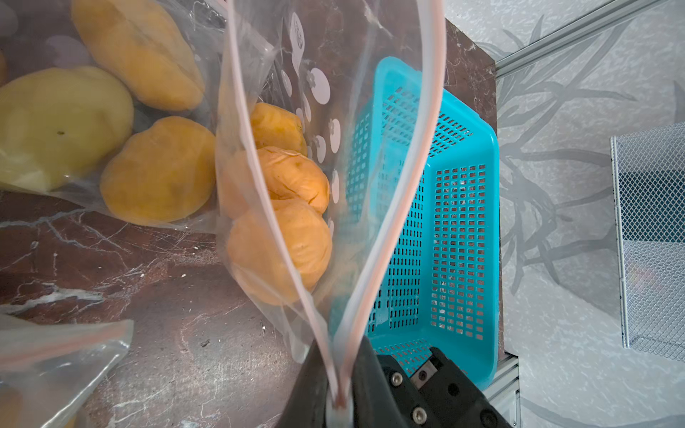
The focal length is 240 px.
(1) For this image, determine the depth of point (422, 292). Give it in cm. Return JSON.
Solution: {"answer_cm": 41.0}
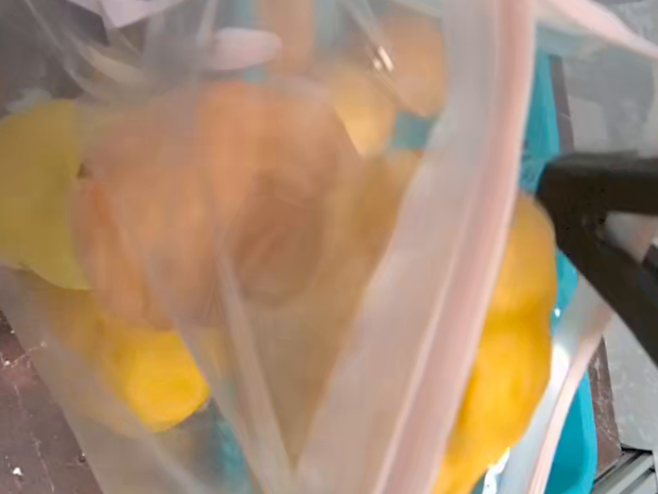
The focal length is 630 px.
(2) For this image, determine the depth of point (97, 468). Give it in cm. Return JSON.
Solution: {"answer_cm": 30.1}
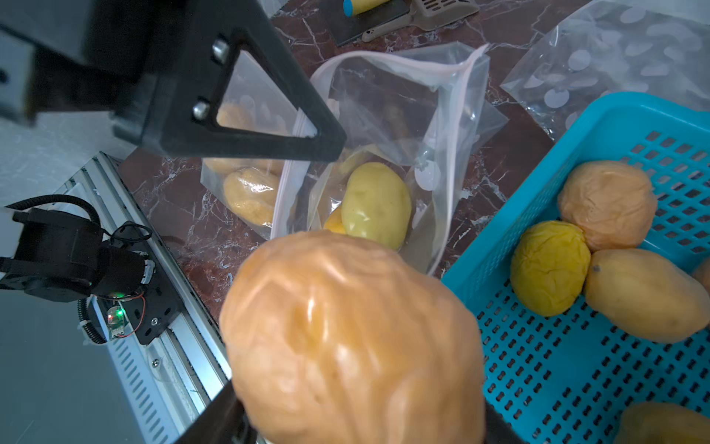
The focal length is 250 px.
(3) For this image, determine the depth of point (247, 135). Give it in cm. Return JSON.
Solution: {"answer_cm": 10.6}
